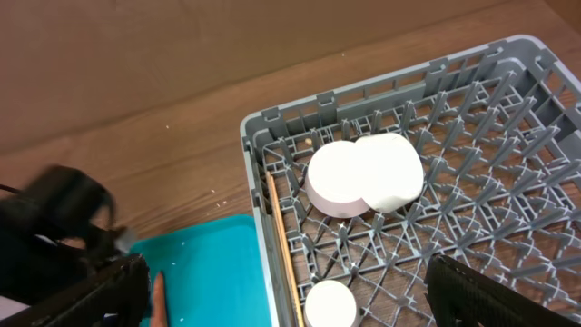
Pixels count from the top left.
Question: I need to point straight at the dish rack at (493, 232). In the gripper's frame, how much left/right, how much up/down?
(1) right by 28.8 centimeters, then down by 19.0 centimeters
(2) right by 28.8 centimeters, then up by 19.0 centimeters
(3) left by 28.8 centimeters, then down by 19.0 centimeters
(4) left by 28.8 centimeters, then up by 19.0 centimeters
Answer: 1

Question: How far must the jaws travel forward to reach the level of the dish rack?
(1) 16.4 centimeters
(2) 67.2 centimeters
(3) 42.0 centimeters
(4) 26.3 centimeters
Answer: 4

